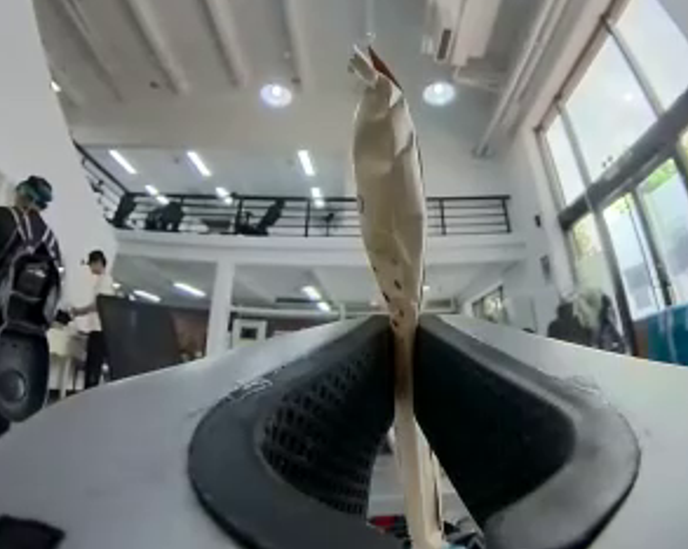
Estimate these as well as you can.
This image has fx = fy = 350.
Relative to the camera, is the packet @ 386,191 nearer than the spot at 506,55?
Yes
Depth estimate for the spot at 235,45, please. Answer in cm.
508.0 centimeters
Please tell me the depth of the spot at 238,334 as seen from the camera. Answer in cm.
399.7 centimeters
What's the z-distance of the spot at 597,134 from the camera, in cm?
362.3 centimeters
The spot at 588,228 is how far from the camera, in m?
4.210 meters
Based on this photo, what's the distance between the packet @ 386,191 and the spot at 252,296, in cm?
683.7 centimeters
